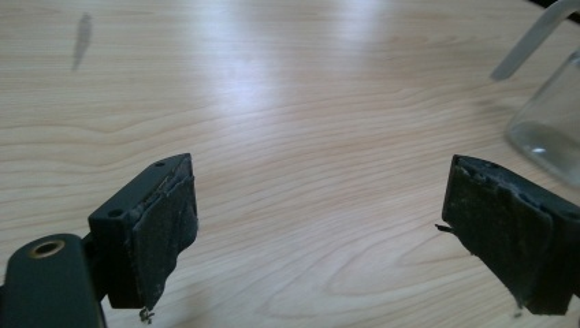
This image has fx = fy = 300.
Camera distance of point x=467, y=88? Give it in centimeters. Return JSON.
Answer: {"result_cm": 27.7}
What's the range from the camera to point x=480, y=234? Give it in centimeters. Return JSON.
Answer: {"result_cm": 8.0}
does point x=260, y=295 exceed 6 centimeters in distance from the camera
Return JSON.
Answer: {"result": true}
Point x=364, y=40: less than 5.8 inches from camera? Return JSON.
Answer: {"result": false}
